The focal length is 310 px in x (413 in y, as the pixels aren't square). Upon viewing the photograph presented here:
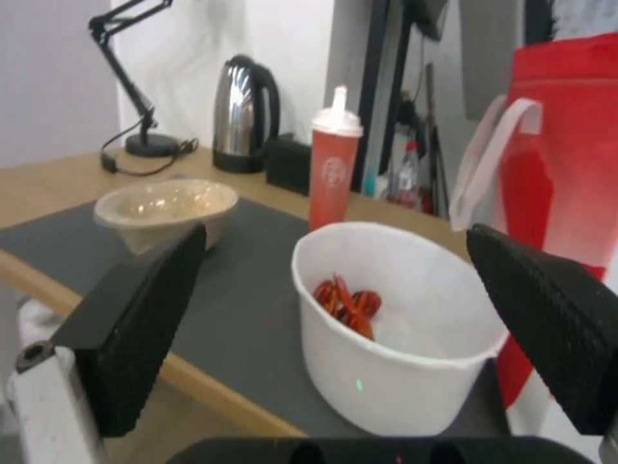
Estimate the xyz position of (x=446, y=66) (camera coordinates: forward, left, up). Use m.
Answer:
(2.542, -1.111, 1.009)

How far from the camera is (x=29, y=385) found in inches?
2.38

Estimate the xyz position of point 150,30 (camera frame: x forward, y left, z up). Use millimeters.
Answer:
(1088, 561, 526)

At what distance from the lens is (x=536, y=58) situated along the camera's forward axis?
0.961 feet

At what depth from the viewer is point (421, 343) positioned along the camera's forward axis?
41.0 centimetres

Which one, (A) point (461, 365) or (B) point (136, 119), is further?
(B) point (136, 119)

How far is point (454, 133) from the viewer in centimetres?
264.5

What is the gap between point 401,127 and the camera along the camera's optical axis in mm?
1860

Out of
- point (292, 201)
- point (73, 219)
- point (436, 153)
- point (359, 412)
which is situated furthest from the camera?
point (436, 153)

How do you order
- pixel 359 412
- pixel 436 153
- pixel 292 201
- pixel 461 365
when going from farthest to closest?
pixel 436 153, pixel 292 201, pixel 359 412, pixel 461 365

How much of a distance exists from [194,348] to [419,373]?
24.6cm

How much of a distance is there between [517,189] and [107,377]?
0.366 metres

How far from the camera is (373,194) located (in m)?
1.277

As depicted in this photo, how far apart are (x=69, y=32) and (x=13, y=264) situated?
0.906 m

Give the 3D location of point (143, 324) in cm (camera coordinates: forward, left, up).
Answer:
(7.7, 4.2, -1.7)

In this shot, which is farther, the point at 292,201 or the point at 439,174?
the point at 439,174

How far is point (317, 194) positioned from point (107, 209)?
12.39 inches

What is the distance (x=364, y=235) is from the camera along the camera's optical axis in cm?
45.5

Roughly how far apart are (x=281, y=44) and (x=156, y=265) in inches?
36.31

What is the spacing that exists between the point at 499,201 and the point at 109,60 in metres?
1.013

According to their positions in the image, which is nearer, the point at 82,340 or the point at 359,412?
the point at 82,340

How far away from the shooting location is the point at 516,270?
92mm

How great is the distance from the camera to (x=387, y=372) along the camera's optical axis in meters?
0.258
